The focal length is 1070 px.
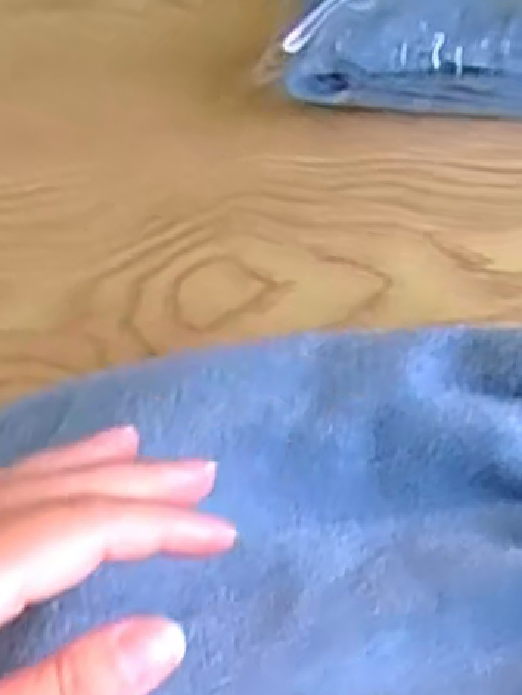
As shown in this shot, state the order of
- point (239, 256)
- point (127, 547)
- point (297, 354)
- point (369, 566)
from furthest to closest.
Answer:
point (239, 256), point (297, 354), point (369, 566), point (127, 547)

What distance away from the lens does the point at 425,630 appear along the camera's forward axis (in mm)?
301

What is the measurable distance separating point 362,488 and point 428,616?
0.163ft

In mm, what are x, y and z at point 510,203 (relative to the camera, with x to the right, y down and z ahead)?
(111, -63, 484)

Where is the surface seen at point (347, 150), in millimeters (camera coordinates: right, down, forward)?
(40, -88, 510)

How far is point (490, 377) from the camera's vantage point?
34.1 centimetres

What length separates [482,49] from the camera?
48.1 cm

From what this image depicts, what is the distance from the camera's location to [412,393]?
342 mm

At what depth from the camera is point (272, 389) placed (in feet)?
1.16

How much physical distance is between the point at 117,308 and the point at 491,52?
19.4cm

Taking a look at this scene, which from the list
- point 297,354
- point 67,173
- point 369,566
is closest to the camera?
point 369,566

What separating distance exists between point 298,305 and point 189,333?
0.154 feet

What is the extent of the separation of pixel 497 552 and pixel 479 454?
0.03 meters

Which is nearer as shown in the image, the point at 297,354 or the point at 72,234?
the point at 297,354

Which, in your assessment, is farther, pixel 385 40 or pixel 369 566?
pixel 385 40

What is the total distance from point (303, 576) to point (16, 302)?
0.22 metres

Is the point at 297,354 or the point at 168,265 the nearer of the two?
the point at 297,354

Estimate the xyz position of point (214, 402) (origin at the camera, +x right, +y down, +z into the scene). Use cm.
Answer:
(-1.5, 1.8, 35.3)

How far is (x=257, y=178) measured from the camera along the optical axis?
50.5cm

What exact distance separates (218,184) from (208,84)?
0.06 m

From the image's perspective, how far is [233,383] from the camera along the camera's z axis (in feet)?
1.17

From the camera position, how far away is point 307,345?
1.190 ft

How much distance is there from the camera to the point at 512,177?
49.3cm
